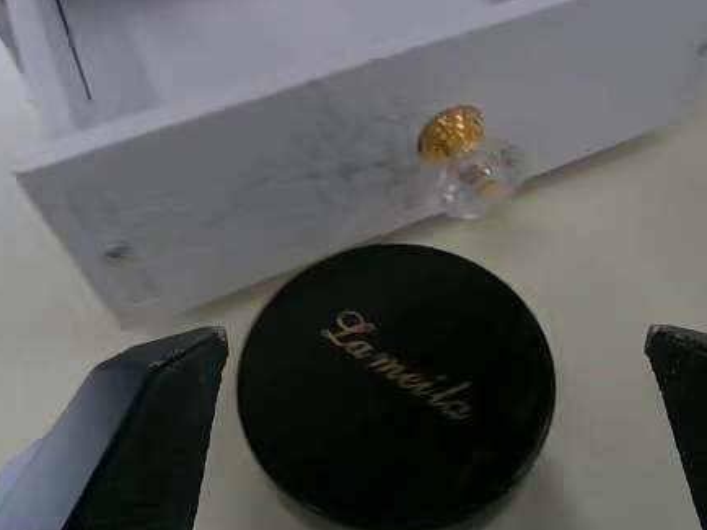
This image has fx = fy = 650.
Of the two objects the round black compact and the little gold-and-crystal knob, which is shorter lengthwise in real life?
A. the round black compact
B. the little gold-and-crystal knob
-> B.
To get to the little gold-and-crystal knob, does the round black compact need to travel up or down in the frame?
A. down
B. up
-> B.
